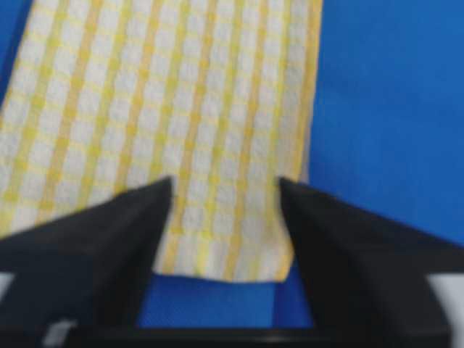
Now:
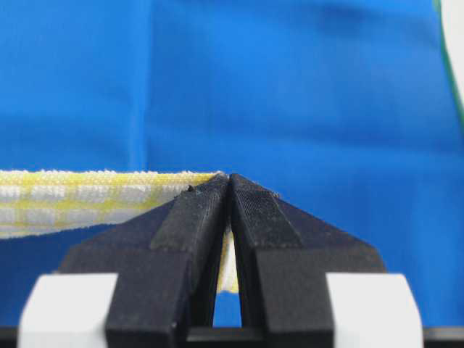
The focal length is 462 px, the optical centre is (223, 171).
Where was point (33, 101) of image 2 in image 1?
out of view
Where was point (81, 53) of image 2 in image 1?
out of view
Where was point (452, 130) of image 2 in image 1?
out of view
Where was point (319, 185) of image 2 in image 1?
out of view
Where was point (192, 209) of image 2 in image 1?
on the gripper
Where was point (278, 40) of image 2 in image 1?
out of view
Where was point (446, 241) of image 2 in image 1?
out of view
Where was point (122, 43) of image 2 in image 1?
out of view
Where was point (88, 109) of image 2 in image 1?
out of view
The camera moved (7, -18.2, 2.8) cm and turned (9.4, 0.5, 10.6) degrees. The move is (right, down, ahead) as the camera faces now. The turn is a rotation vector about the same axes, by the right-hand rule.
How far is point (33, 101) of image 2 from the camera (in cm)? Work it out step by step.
In image 1: out of view, so can't triangulate
Depth by eye: about 28.9 cm
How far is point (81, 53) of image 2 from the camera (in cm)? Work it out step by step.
In image 1: out of view, so can't triangulate
Depth by eye: about 31.1 cm
